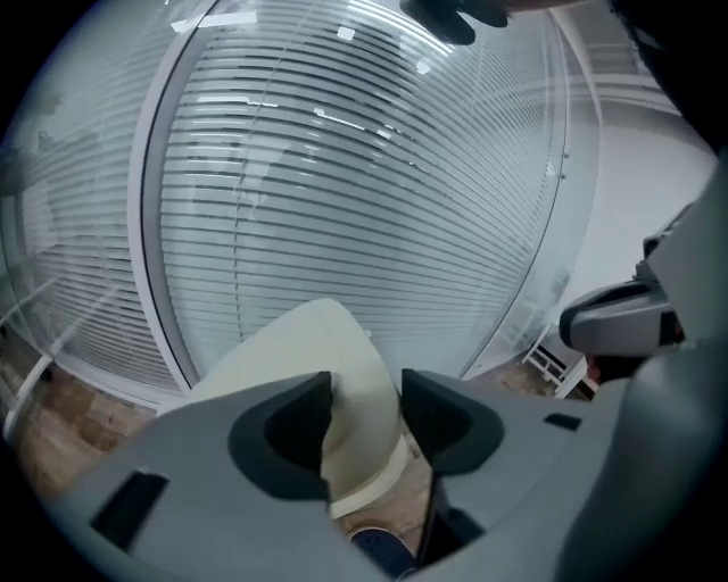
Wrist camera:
Looking at the surface at (255, 254) and the surface at (512, 254), the one further back is the surface at (512, 254).
When the surface at (473, 360) and the surface at (313, 151) are compared by camera distance, the farther is the surface at (473, 360).
The camera is separated from the surface at (502, 258) by 443 millimetres.
Measured from the camera, the surface at (377, 327) is 399 millimetres away.
Taking depth into account, the surface at (255, 254) and the surface at (502, 258) are 629 millimetres apart.
From where the picture was taken, the surface at (504, 208) is about 353 millimetres away.
